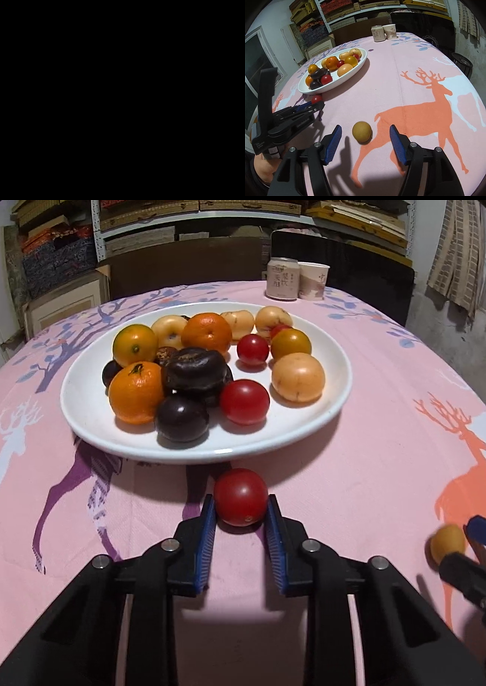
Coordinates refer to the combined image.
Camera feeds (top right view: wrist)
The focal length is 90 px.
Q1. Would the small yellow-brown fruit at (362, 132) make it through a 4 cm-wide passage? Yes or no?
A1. Yes.

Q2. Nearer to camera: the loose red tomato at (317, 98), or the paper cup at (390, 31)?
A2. The loose red tomato.

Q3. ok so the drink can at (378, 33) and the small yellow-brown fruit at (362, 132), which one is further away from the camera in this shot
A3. The drink can.

